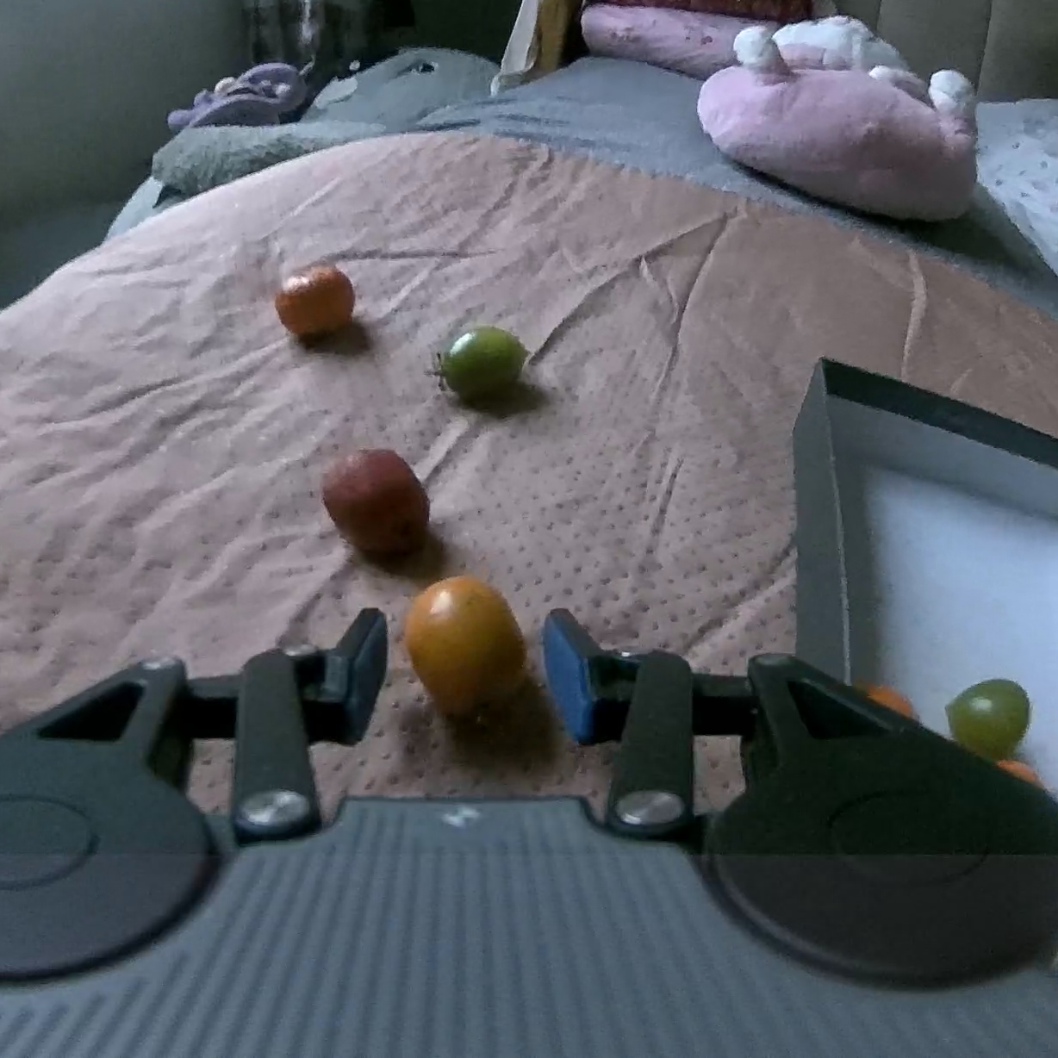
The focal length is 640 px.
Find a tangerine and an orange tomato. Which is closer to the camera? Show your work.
Tangerine: pixel (314, 301), depth ≈ 29.8 cm
Orange tomato: pixel (464, 656), depth ≈ 16.3 cm
Compare the depths: 16.3 < 29.8
Closer to the camera: orange tomato
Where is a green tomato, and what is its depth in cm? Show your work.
Location: (482, 361)
Edge pixels: (438, 360), (523, 373)
Span in pixels = √((523 - 438)² + (373 - 360)²) = 86 px
Real span ≈ 3.7 cm
Distance from the camera = focal length · real span / span in pixels = 640 · 3.7 / 86 = 27.5 cm
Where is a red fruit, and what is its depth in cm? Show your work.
Location: (374, 500)
Edge pixels: (350, 455), (407, 558)
Span in pixels = √((407 - 350)² + (558 - 455)²) = 118 px
Real span ≈ 4.0 cm
Distance from the camera = focal length · real span / span in pixels = 640 · 4.0 / 118 = 21.7 cm
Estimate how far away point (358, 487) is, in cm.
20.7
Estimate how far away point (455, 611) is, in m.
0.168
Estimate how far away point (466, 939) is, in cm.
3.9
